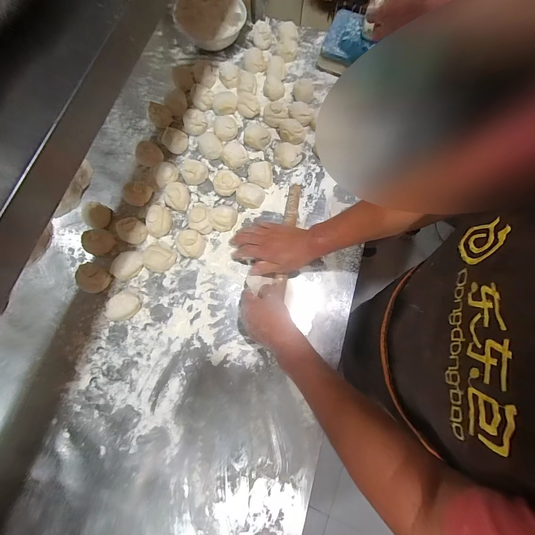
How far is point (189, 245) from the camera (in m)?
0.48
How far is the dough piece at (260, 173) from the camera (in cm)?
54.0
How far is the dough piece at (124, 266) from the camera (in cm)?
48.3
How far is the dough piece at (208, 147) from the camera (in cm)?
55.8
